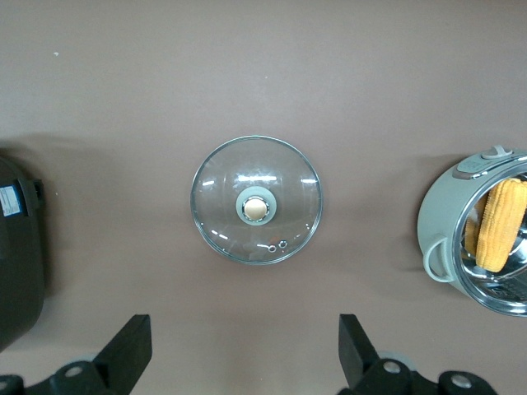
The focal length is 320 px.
Prompt: If the corn were turned to face toward the lid, which way would it face in the image, right or left?
Response: Left

Prompt: Suppose the image were accidentally flipped horizontally. Would the corn then show up to the left or right of the lid?
Response: Left

Prompt: Seen through the front of a slide of this image, which side holds the pot at (430, 221), right or left?
Response: Right

Prompt: If this photo were rotated 180 degrees, would the pot at (430, 221) end up left of centre?
Response: Yes

